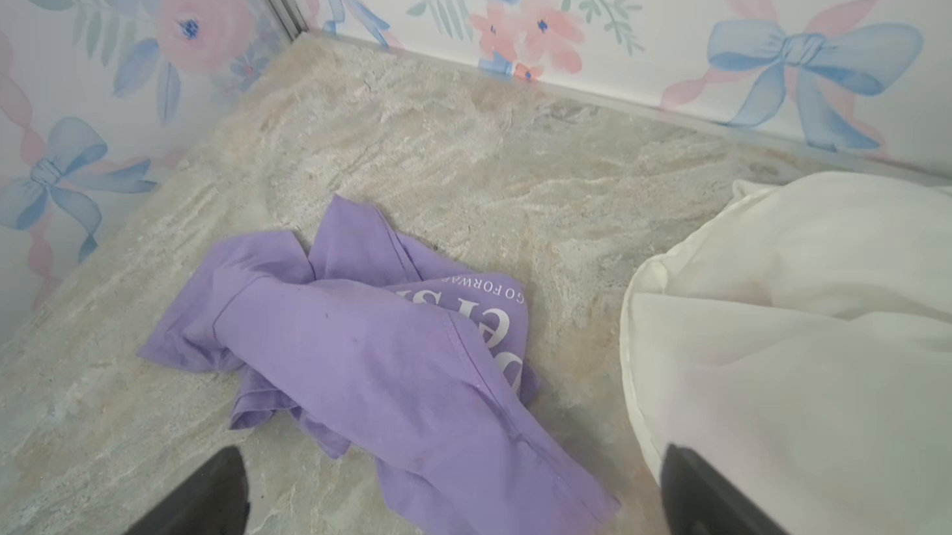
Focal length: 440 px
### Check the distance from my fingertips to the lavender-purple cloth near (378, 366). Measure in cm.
The lavender-purple cloth is located 21.4 cm from the end effector's fingertips.

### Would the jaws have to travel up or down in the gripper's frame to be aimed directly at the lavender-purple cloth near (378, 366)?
For pointing at the lavender-purple cloth near (378, 366), the required vertical shift in the end effector's frame is down.

